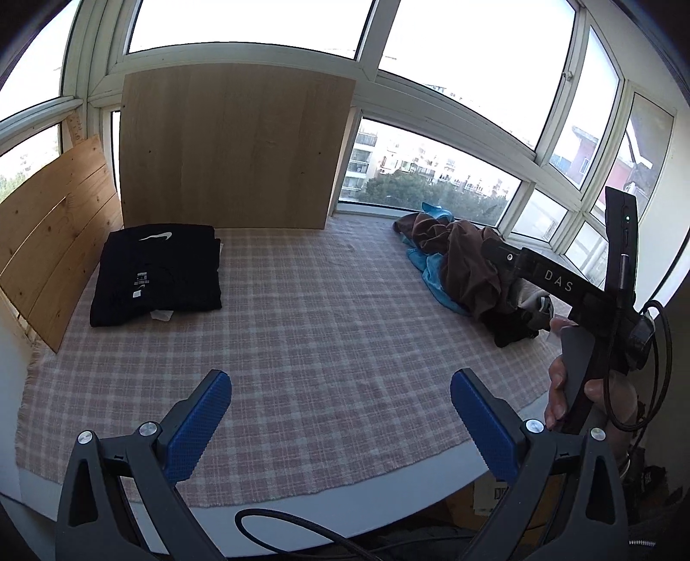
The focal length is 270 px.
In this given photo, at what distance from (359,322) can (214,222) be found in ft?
1.42

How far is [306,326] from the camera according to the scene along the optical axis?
0.45 metres

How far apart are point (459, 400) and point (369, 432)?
28.8 centimetres

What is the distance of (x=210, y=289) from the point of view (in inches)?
16.81

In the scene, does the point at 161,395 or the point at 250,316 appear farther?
the point at 250,316

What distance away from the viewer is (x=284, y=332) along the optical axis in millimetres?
428

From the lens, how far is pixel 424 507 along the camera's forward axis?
0.876 ft

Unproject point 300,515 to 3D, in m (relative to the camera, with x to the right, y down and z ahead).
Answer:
(-0.050, 0.269, 0.236)

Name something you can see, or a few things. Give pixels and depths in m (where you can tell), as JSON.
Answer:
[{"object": "checked cloth", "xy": [302, 345], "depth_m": 0.420}, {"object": "folded black shirt", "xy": [158, 272]}, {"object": "plank panel", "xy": [56, 233]}, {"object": "tall wooden board", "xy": [233, 147]}]

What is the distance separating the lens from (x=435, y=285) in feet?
2.01

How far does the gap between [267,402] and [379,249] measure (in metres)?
0.48

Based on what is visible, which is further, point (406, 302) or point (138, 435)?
point (406, 302)

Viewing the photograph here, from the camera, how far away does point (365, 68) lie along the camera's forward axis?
1.658 ft

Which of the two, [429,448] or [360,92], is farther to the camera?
[360,92]

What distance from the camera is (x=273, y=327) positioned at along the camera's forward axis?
43.1cm

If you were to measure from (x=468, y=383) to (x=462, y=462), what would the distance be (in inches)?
14.11

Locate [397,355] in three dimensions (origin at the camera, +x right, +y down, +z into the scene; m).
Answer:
(0.100, 0.110, 0.455)

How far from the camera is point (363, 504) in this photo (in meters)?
0.26
